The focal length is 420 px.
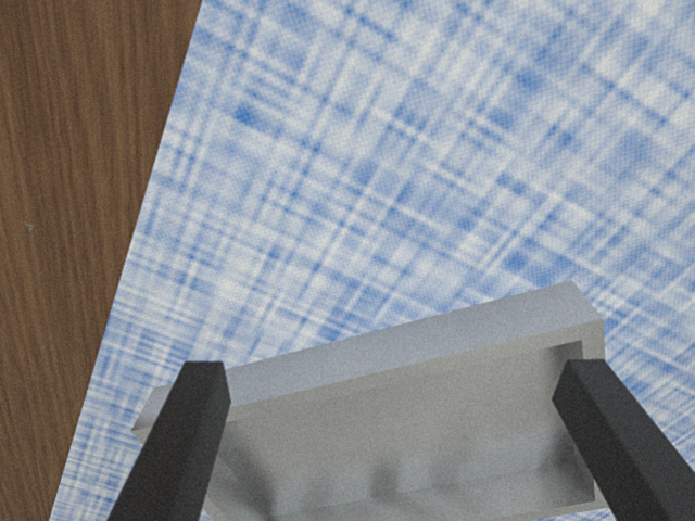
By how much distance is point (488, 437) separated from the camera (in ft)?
0.680

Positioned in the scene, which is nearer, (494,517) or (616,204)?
(616,204)

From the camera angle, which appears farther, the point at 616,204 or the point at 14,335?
the point at 14,335

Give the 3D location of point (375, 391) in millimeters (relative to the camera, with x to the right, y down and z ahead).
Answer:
(13, 60, 192)

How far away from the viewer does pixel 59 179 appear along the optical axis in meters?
0.147

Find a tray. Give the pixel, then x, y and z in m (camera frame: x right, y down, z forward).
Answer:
(414, 427), at (0.033, 0.082, 0.204)

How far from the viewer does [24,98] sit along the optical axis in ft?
0.437

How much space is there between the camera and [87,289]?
171mm

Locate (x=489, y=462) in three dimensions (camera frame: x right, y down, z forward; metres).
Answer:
(0.074, 0.106, 0.218)

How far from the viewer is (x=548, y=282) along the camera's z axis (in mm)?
164

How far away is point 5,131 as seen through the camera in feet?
0.455

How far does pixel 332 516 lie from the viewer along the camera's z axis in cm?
23.4

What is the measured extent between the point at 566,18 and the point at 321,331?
0.136 m

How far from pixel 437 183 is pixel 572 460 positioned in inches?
6.76

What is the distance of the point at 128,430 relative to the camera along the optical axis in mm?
213

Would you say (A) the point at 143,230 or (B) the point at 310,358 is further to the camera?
(B) the point at 310,358

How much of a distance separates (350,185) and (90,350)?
142 millimetres

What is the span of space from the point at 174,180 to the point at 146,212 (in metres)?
0.017
